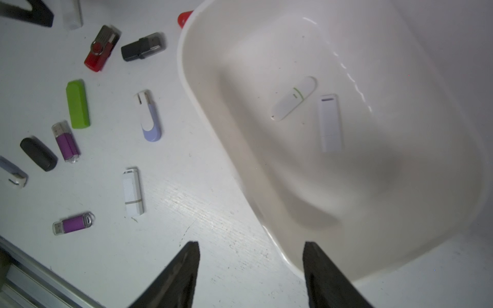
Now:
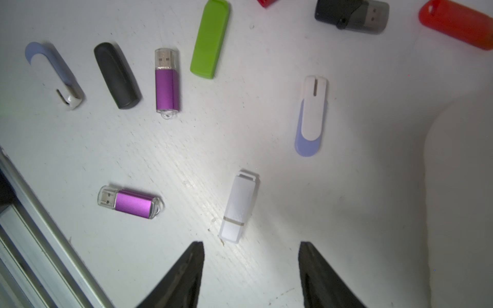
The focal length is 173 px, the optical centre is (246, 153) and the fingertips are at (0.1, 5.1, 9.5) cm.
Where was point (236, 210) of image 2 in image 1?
[130, 194]
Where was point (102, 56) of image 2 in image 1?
[25, 146]
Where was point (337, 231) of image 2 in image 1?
[197, 174]
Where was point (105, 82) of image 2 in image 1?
[32, 160]
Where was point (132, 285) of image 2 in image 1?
[97, 278]
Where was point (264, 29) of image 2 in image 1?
[105, 82]
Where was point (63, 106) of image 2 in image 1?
[15, 186]
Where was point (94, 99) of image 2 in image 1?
[33, 174]
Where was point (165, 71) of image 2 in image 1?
[61, 136]
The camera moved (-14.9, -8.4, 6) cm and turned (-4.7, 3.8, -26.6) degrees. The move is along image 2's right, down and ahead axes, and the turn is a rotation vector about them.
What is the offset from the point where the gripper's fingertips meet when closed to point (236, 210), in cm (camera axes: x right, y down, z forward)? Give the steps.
Same point in image 1: (130, 194)
Lens distortion: small
With the camera's turn undone = (130, 194) rotated by (4.7, -3.8, 26.6) degrees = (110, 120)
Shift in x = 110 - 236 = -126 px
Pixels from centre = 110 - 246 = -136 px
Depth = (focal length * move right - pixels from centre * move ahead) / shift = (173 * (-14.9) - (-136) * 6) / (-126) = (-2577.7 - (-816)) / (-126) = -1761.7 / (-126) = 14.0 cm
Right of the camera ~ -0.8 cm
Down from the camera ~ 4.3 cm
Offset = (right, down, depth) - fingertips = (-0.8, 4.3, 14.0) - (0.1, 5.1, 9.5) = (-0.9, -0.8, 4.5) cm
Is that point where the fingertips would close? no
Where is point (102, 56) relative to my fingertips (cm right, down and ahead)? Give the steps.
Same point in image 1: (25, 146)
Lens distortion: small
With the camera's turn undone = (25, 146) rotated by (4.7, -3.8, 26.6) degrees = (18, 17)
Shift in x = 18 - 102 = -84 px
Pixels from centre = 18 - 246 = -228 px
Depth = (focal length * move right - pixels from centre * move ahead) / shift = (173 * (-14.9) - (-228) * 6) / (-84) = (-2577.7 - (-1368)) / (-84) = -1209.7 / (-84) = 14.4 cm
Right of the camera ~ -12.0 cm
Down from the camera ~ -7.5 cm
Offset = (right, down, depth) - fingertips = (-12.0, -7.5, 14.4) - (0.1, 5.1, 9.5) = (-12.1, -12.6, 4.9) cm
Is that point where the fingertips would close? no
